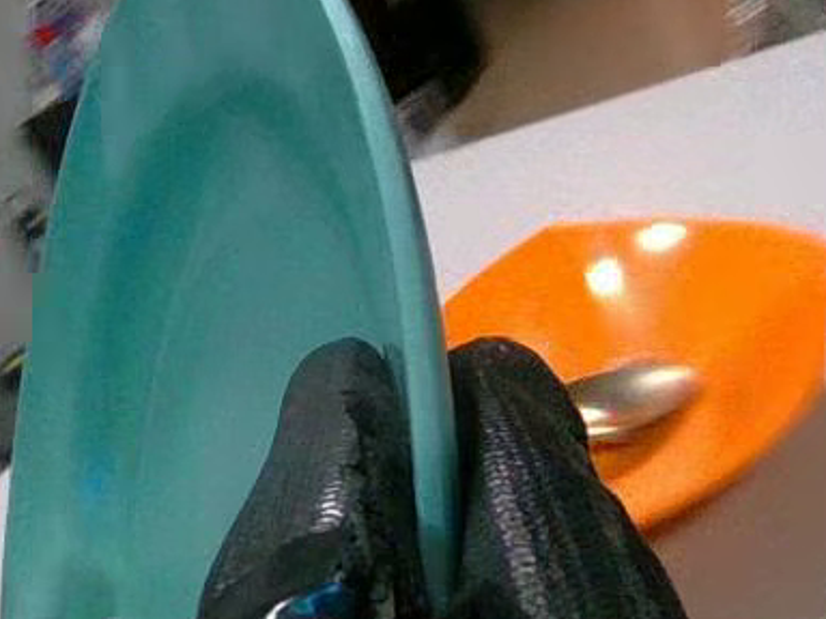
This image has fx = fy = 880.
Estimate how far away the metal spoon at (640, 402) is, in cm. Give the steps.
True span ≈ 2.4 cm
Edges: (627, 364), (648, 426)
Span in pixels = √((648 − 627)² + (426 − 364)²) = 65 px
Depth = focal length × true span ÷ span in pixels = 880 × 2.4 ÷ 65 = 32.5 cm
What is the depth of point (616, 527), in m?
0.064
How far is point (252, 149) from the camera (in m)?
0.155
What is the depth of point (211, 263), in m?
0.177
